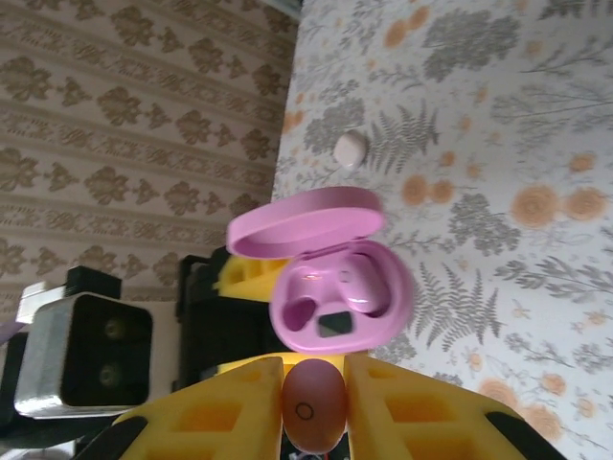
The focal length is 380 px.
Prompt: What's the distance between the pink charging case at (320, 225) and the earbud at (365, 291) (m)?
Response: 0.030

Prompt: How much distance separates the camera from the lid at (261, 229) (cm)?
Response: 12.2

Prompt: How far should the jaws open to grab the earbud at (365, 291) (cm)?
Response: 1.5

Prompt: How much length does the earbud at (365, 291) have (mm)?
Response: 21

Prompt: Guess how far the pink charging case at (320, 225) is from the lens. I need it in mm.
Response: 141

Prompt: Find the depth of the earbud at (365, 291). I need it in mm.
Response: 128

